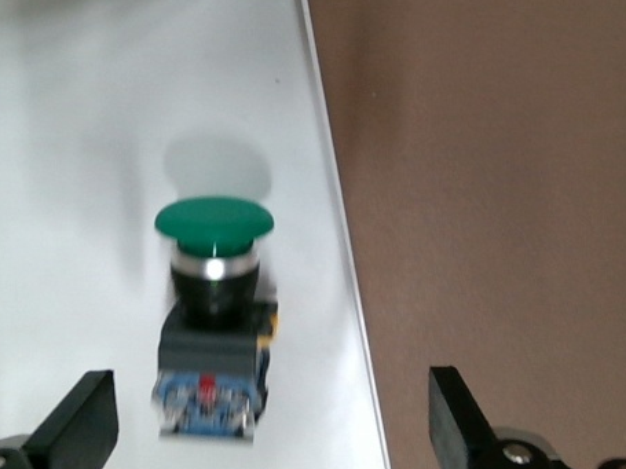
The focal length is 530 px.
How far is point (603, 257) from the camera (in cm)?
27.3
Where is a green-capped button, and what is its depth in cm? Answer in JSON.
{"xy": [213, 226], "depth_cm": 18.3}
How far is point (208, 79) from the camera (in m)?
0.198
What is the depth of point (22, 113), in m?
0.209
